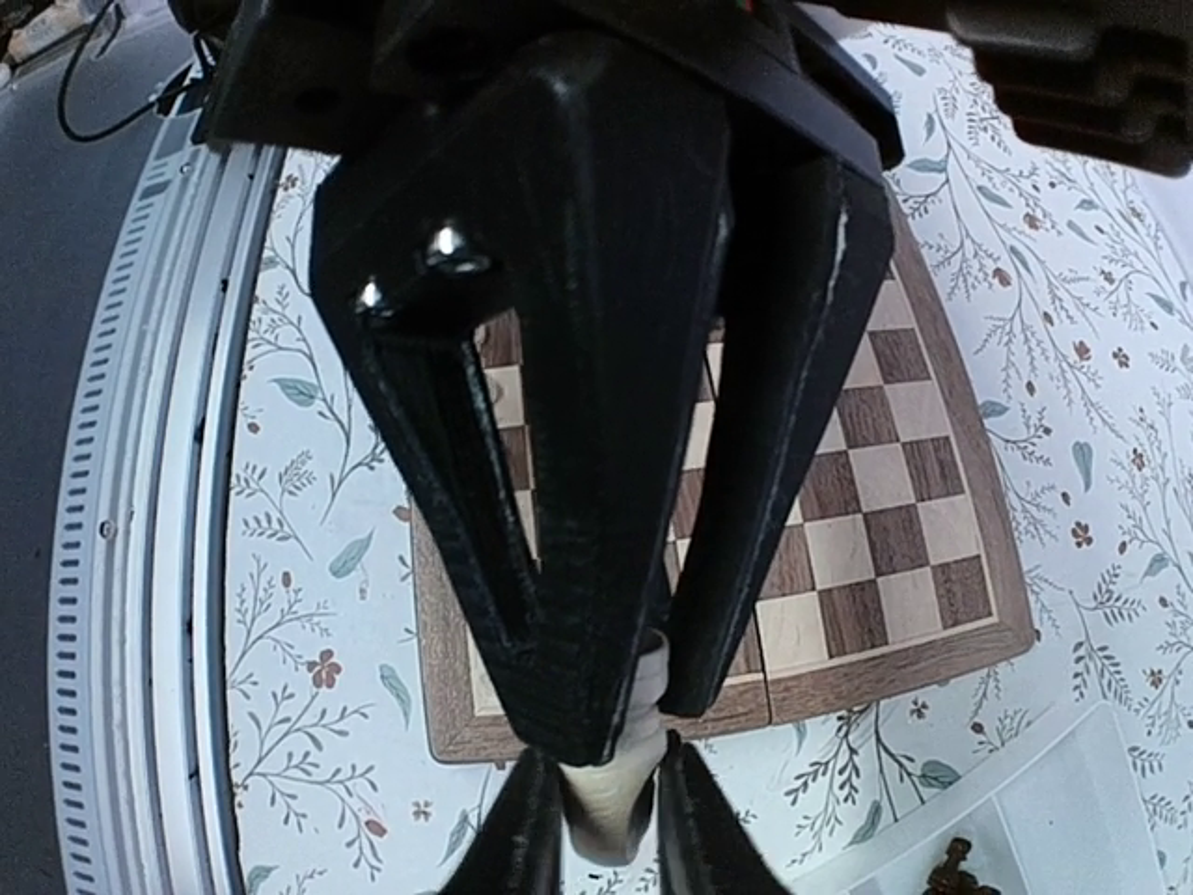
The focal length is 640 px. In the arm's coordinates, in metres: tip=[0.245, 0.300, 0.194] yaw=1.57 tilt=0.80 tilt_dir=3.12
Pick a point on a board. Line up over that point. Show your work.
Board: pixel (891, 592)
Where the gripper would land: (607, 769)
Offset right in the image ≈ 0.132 m
Offset up in the image ≈ 0.043 m
Image right, in the arm's axes = (cos(yaw), sin(yaw)) = (cos(1.57), sin(1.57)) = (0.001, 1.000)
Image up, in the arm's axes = (-sin(yaw), cos(yaw)) = (-1.000, 0.001)
Move = offset right * image right + offset up * image up = 0.132 * (0.001, 1.000) + 0.043 * (-1.000, 0.001) = (-0.043, 0.132) m
Goal = tip + move = (0.245, 0.300) + (-0.043, 0.132) = (0.202, 0.432) m
Length of the move = sqrt((-0.043)^2 + 0.132^2) = 0.139 m
Lined up already (within 0.02 m)? 0.139 >= 0.02, so no
